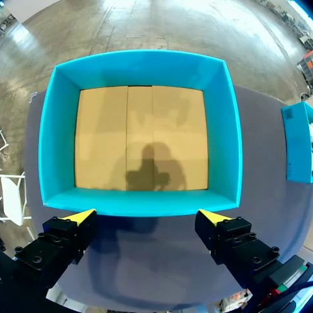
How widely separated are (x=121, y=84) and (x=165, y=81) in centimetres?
11.6

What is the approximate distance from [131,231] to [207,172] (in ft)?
0.85

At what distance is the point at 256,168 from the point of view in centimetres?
36.5

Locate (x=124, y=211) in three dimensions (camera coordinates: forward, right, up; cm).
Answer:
(20.1, -4.9, -8.7)

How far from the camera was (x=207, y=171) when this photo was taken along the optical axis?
348 mm

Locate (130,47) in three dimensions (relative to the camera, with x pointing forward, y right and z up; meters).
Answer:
(1.136, -0.255, 1.183)

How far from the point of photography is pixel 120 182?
33.2 centimetres

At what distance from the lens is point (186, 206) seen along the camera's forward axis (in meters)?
0.22

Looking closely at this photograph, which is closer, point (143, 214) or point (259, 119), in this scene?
point (143, 214)

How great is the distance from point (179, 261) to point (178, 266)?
0.02 meters

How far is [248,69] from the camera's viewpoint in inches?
48.49

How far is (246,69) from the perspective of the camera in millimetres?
1228

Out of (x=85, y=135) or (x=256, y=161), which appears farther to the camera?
(x=256, y=161)

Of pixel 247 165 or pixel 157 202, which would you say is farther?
pixel 247 165

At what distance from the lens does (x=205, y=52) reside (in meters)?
1.20

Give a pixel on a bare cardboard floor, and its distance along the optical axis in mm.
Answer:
(142, 137), 338 mm

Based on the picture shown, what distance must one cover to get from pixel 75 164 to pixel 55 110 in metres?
0.16

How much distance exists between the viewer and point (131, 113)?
0.34 meters
